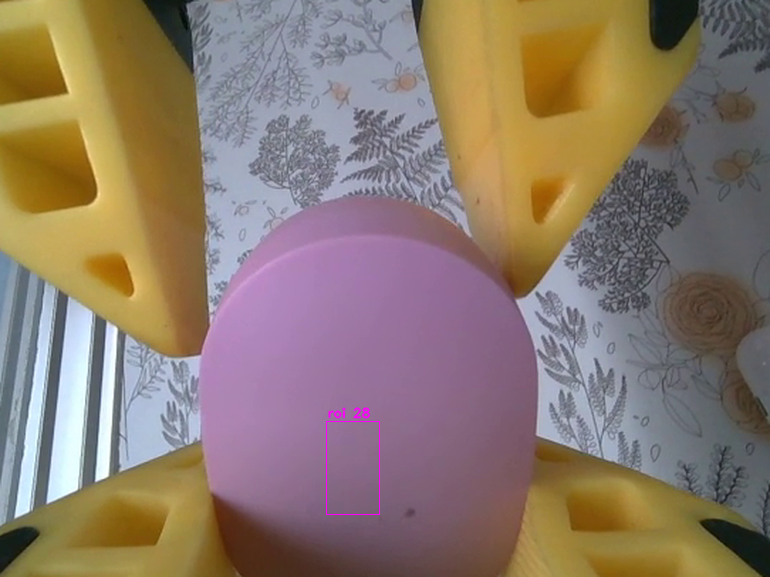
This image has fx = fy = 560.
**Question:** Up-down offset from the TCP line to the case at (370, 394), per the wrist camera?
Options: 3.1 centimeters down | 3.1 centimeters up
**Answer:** 3.1 centimeters up

